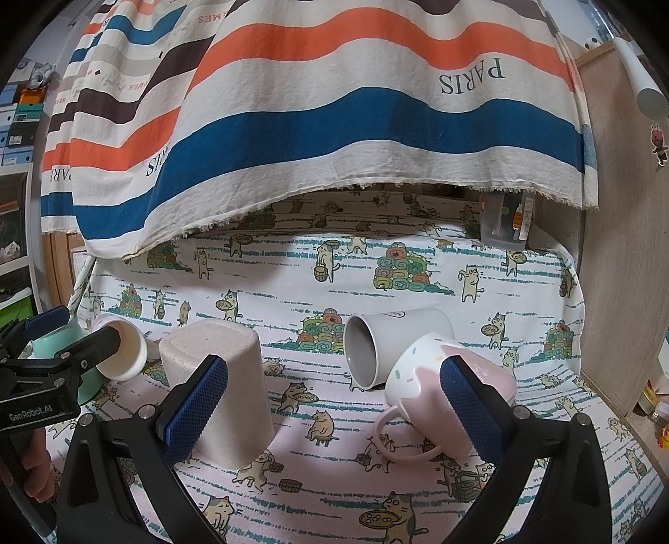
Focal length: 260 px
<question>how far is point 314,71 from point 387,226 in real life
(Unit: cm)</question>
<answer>25.6</answer>
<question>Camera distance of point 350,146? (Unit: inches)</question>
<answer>9.6</answer>
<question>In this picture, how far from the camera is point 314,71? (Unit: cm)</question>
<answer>24.1</answer>
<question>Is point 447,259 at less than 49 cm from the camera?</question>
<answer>yes</answer>
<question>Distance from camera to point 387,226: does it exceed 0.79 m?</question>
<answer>no</answer>
